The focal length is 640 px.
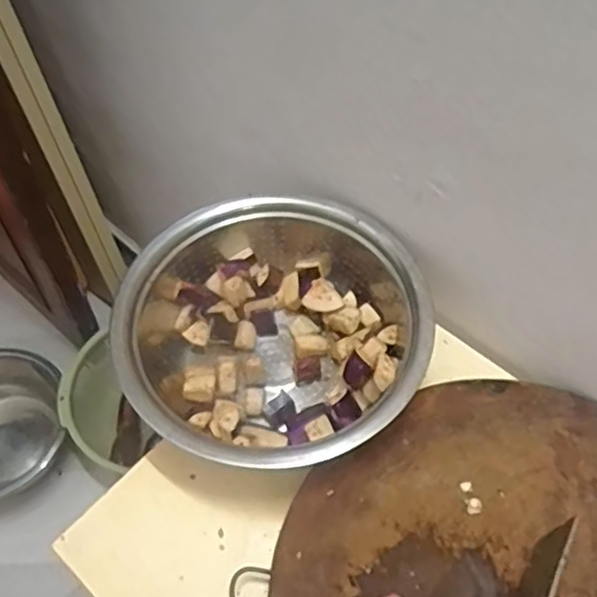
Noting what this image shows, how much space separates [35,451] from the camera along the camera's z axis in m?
1.09

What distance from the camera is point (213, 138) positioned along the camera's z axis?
4.457 ft

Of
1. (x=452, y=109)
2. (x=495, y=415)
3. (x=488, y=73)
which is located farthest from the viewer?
(x=495, y=415)

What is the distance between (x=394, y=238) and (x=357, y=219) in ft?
0.14

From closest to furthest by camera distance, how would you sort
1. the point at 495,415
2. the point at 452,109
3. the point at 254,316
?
the point at 452,109 < the point at 495,415 < the point at 254,316

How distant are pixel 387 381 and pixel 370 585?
164mm

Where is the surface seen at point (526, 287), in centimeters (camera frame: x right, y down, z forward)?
(20.2, -1.0, 56.7)

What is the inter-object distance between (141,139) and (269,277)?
2.774 ft

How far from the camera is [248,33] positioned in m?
1.21

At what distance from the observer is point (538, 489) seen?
53.7 centimetres

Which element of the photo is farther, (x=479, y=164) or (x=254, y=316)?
(x=254, y=316)

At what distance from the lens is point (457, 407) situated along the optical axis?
0.58 meters

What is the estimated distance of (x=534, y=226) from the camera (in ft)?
1.73

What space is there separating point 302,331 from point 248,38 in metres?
0.79

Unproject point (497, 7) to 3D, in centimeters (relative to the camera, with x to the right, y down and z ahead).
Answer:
(13.0, -19.1, 41.9)

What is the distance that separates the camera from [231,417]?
0.58 meters

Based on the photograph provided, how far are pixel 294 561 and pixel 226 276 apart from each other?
0.904ft

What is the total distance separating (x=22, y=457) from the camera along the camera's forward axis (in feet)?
3.54

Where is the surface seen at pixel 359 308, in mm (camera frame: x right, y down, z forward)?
(62, 10, 649)

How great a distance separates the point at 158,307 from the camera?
65.4cm

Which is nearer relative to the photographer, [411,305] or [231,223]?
[411,305]

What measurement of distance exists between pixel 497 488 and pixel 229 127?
40.62 inches

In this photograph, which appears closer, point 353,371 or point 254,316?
point 353,371
